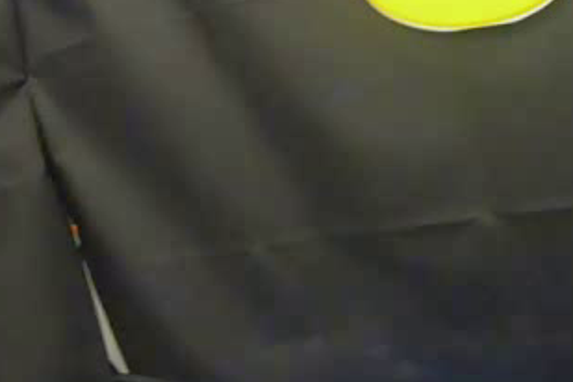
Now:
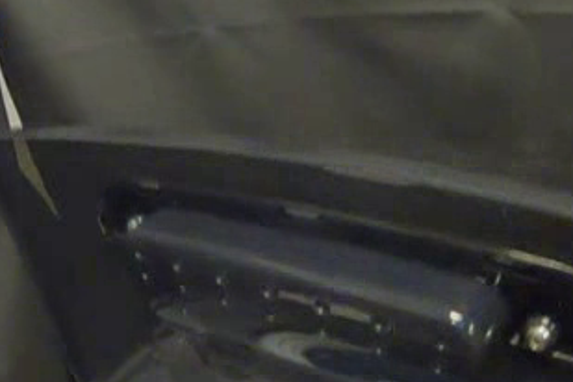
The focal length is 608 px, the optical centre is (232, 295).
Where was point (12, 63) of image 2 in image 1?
[101, 272]
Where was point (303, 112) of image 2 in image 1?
[335, 309]
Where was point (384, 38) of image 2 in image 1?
[396, 246]
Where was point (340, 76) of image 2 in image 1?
[363, 280]
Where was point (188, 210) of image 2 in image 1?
out of view
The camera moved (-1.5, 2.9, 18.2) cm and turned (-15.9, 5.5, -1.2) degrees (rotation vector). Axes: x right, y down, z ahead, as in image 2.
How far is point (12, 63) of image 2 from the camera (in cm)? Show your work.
In image 1: (101, 272)
Lens distortion: too large to triangulate
Depth by eye ≈ 65.1 cm
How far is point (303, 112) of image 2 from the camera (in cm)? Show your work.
In image 1: (335, 309)
Lens distortion: too large to triangulate
Depth by eye ≈ 67.3 cm
